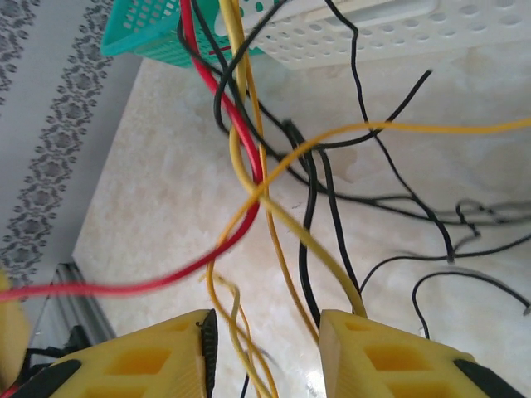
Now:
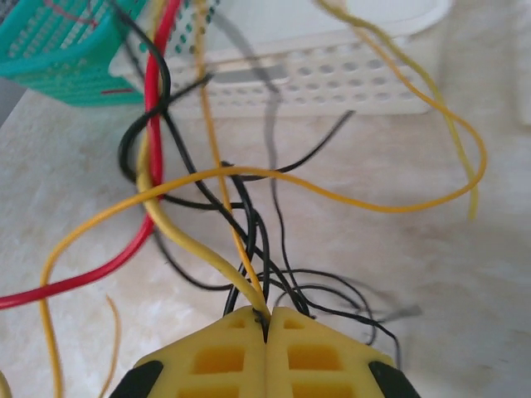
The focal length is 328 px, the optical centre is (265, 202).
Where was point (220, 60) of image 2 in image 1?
[340, 0]
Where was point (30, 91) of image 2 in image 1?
[146, 59]
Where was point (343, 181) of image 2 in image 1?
[510, 137]
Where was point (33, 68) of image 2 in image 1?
[146, 40]
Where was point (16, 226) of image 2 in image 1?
[154, 188]
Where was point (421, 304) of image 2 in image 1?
out of view
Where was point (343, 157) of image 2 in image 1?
[510, 103]
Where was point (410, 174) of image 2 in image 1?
out of view
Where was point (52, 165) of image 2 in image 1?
[174, 129]
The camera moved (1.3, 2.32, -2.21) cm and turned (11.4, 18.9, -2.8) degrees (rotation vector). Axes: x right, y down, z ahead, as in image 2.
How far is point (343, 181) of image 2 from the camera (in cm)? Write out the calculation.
In image 1: (510, 137)
Lens distortion: small
Corrected for the turn = (510, 137) rotated by (-11.4, -18.9, 2.8) degrees = (369, 216)
Parallax in y = 216 − 181 = 35 px
Pixels from centre = 216 − 202 = 14 px
Depth = (focal length × move down − pixels from centre × move ahead) ÷ parallax = (328 × 2.32 − 14 × (-2.21)) ÷ 35 = (760.96 − (-30.94)) ÷ 35 = 791.9 ÷ 35 = 22.6 cm
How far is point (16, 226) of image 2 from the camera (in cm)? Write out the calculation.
In image 1: (154, 188)
Lens distortion: small
Corrected for the turn = (154, 188) rotated by (-11.4, -18.9, 2.8) degrees = (9, 248)
Parallax in y = 248 − 226 = 22 px
Pixels from centre = 248 − 202 = 46 px
Depth = (focal length × move down − pixels from centre × move ahead) ÷ parallax = (328 × 2.32 − 46 × (-2.21)) ÷ 22 = (760.96 − (-101.66)) ÷ 22 = 862.62 ÷ 22 = 39.2 cm
